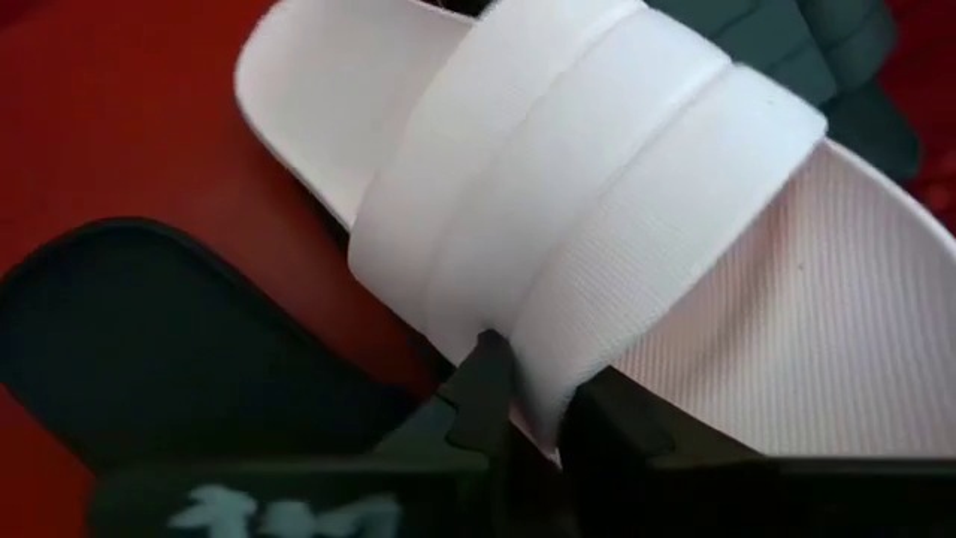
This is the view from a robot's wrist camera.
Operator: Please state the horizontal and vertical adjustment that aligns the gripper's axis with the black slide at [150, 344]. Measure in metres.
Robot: left by 0.140 m and down by 0.037 m
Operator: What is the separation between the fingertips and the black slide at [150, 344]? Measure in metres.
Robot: 0.161 m
